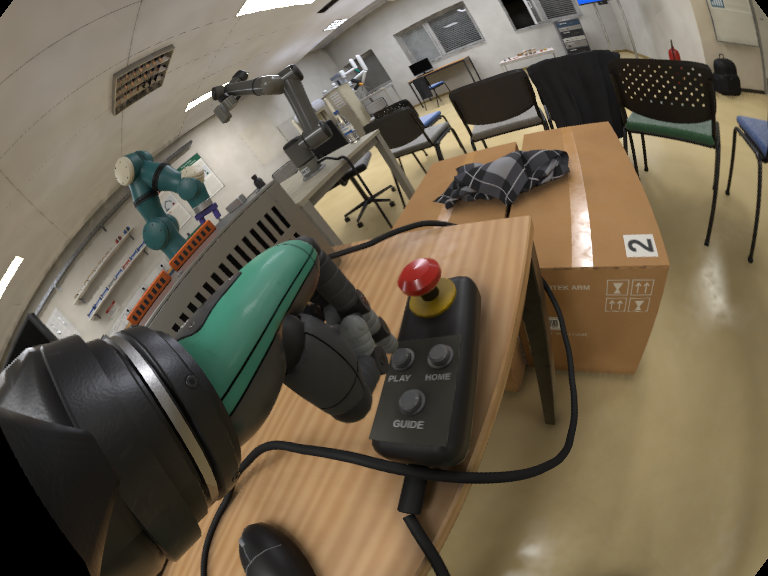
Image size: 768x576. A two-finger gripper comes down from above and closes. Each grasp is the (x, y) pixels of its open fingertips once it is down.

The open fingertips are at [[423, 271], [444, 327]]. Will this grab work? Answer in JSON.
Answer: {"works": true}

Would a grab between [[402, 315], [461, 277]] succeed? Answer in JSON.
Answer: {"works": true}

